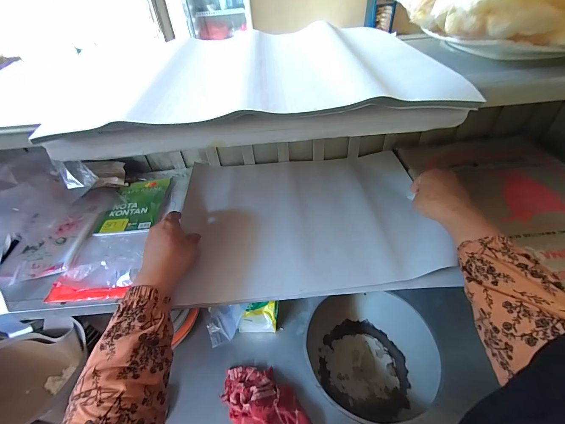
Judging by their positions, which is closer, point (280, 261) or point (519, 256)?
point (519, 256)

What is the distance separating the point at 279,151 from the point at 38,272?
0.490 metres

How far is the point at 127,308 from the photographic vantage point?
31.8cm

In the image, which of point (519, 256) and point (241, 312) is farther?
point (241, 312)

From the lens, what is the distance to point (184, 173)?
61.2 cm

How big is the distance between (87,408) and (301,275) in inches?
10.89

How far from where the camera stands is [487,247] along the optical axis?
322mm

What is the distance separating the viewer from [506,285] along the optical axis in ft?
0.963

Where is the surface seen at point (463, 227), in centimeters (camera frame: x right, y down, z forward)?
(24.0, 2.1, 36.0)

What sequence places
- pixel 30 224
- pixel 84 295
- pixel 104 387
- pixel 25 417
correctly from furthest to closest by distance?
pixel 25 417 > pixel 30 224 > pixel 84 295 > pixel 104 387

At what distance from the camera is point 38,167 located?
1.711ft

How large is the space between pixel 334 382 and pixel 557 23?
891 millimetres

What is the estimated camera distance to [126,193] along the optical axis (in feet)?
1.896

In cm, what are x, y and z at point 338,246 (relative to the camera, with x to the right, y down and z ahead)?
(9.0, 5.5, 43.4)

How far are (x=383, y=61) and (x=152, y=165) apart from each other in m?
0.514

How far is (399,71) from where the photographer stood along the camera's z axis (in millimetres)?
313

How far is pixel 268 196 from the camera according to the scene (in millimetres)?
543

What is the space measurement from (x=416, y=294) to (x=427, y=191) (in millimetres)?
542

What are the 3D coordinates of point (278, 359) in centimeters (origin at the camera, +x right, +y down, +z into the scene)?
(-1.0, 39.2, 72.5)

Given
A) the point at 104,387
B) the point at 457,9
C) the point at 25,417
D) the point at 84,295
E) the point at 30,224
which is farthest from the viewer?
the point at 25,417

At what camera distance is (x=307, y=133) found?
0.283 m

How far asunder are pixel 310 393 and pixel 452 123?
0.653 m

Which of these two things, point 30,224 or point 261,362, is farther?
point 261,362
